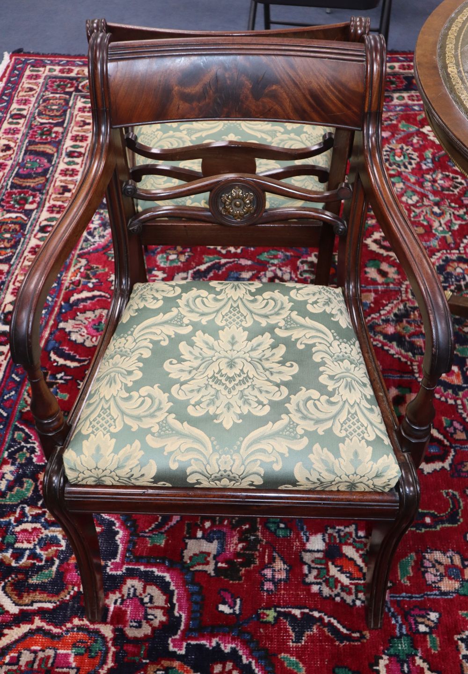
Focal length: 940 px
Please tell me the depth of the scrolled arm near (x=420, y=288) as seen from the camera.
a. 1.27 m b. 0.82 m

a

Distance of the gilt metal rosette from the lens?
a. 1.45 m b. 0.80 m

a

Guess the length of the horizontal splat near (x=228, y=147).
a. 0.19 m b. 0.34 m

b

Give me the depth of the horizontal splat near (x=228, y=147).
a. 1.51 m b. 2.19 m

a

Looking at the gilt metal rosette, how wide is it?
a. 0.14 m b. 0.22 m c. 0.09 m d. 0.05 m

c

